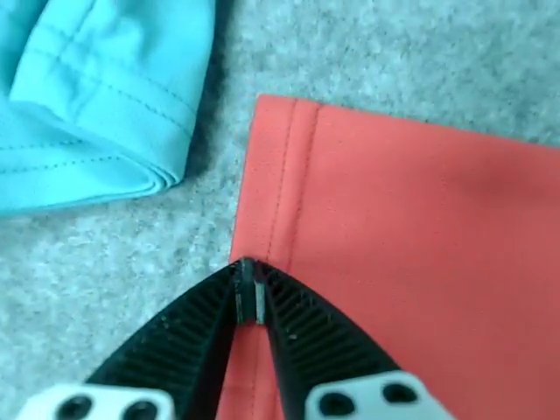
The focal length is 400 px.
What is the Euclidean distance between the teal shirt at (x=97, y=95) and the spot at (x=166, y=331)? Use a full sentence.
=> Between the teal shirt at (x=97, y=95) and the spot at (x=166, y=331), the distance is 0.058 m.
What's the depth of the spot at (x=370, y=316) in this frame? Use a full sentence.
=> The spot at (x=370, y=316) lies at roughly 0.125 m from the camera.
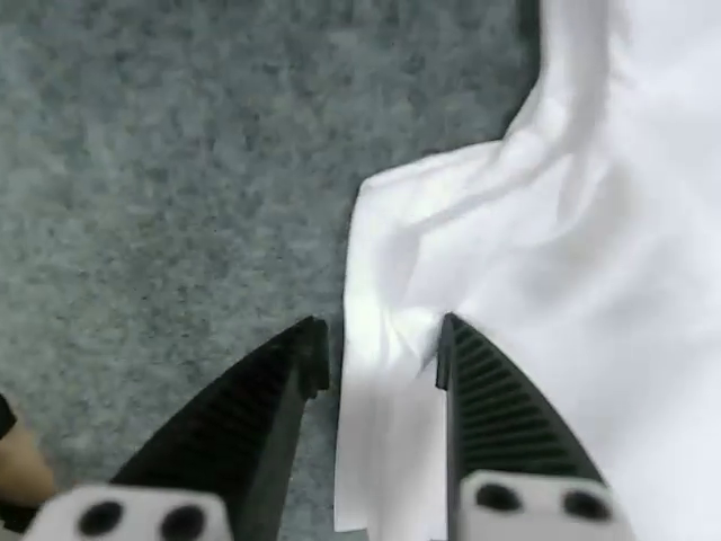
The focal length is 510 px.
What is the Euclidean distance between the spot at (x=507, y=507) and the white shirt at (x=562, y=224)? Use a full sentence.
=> Between the spot at (x=507, y=507) and the white shirt at (x=562, y=224), the distance is 0.058 m.
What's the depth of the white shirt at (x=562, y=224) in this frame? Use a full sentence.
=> The white shirt at (x=562, y=224) lies at roughly 0.108 m from the camera.
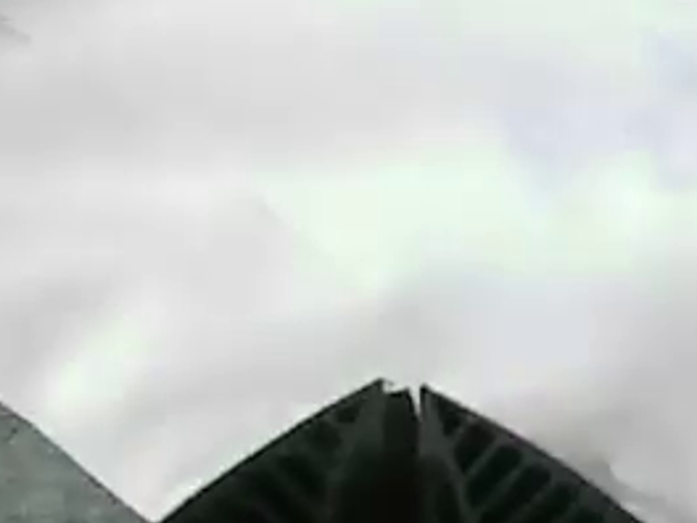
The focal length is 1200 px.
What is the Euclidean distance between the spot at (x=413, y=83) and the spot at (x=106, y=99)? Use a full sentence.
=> Between the spot at (x=413, y=83) and the spot at (x=106, y=99), the distance is 0.041 m.
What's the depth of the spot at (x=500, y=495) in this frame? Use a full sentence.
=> The spot at (x=500, y=495) lies at roughly 0.112 m from the camera.
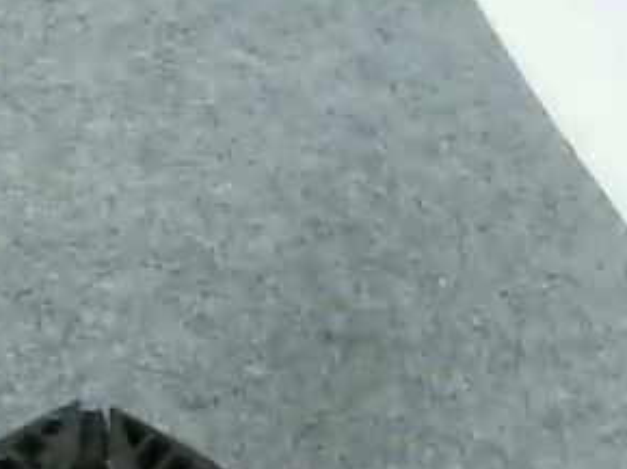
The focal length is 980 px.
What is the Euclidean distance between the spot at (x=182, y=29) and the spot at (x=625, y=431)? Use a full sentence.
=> Between the spot at (x=182, y=29) and the spot at (x=625, y=431), the distance is 0.223 m.
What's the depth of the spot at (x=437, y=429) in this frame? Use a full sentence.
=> The spot at (x=437, y=429) lies at roughly 0.340 m from the camera.
